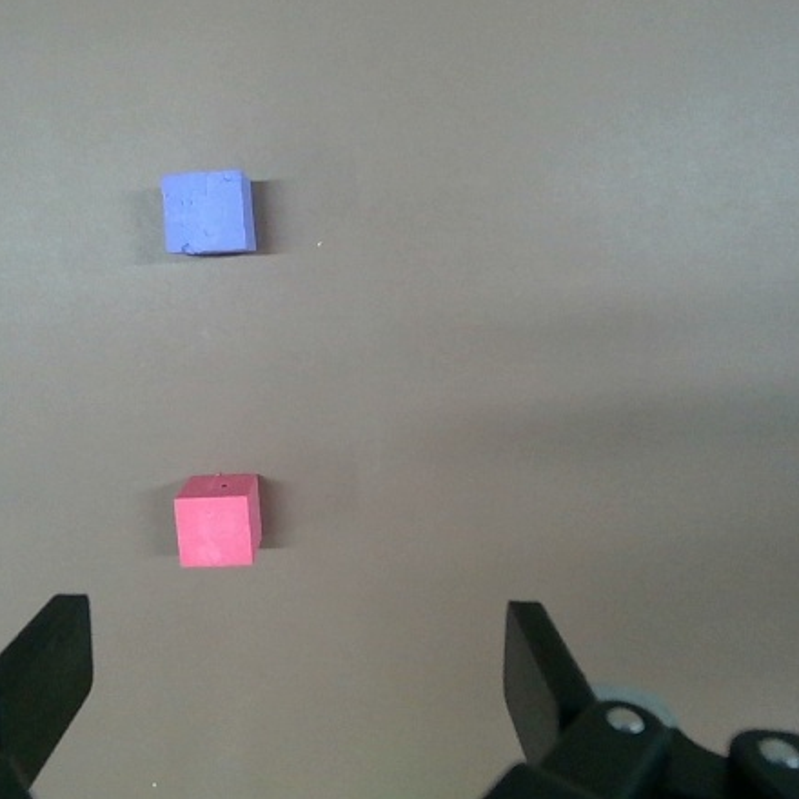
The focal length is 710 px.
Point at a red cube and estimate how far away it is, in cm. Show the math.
Location: (215, 525)
Edges: (217, 474), (217, 567)
Apparent size = 567 - 474 = 93 px
Physical size ~ 7.9 cm
Depth = focal length * physical size / apparent size = 710 * 7.9 / 93 = 60.3 cm
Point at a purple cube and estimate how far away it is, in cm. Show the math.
Location: (207, 213)
Edges: (164, 217), (253, 209)
Apparent size = sqrt((253 - 164)**2 + (217 - 209)**2) = 89 px
Physical size ~ 6.7 cm
Depth = focal length * physical size / apparent size = 710 * 6.7 / 89 = 53.4 cm
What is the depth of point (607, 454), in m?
0.618
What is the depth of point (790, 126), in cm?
57.5
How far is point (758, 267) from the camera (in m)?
0.593
